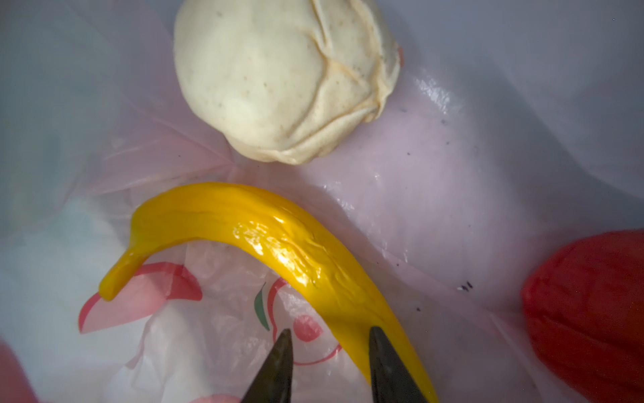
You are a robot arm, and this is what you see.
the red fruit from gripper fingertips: 101 mm
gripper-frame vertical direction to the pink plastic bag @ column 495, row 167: up
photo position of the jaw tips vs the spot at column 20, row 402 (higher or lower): higher
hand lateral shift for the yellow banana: left by 37 mm
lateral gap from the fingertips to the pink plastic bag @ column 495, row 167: right by 88 mm
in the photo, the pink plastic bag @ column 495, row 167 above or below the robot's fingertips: above
